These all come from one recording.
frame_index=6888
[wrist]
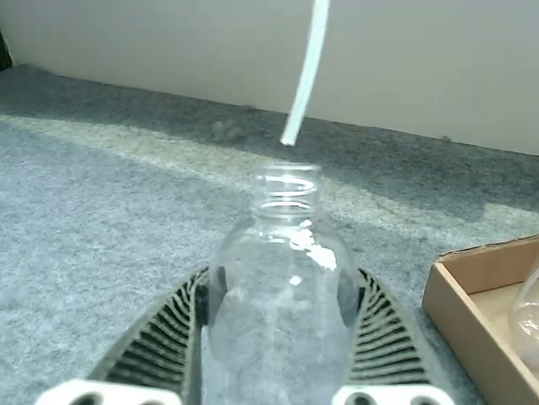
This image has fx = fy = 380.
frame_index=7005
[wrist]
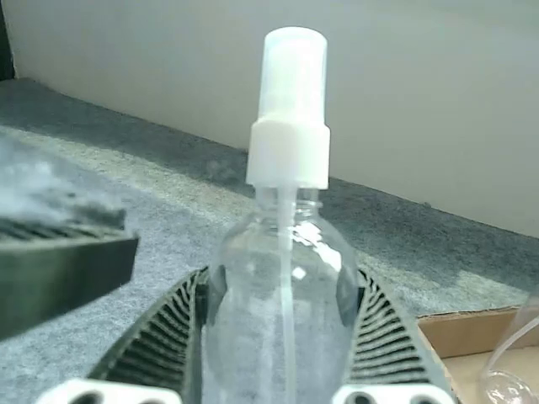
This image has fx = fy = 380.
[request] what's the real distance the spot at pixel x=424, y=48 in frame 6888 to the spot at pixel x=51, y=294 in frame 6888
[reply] Straight line: 40.3 cm.
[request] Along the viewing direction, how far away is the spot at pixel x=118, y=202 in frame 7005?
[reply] That's 38.9 cm.
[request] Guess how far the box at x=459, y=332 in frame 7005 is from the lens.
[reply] Roughly 25.8 cm.
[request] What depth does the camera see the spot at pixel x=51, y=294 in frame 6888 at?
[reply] Estimated at 26.5 cm.
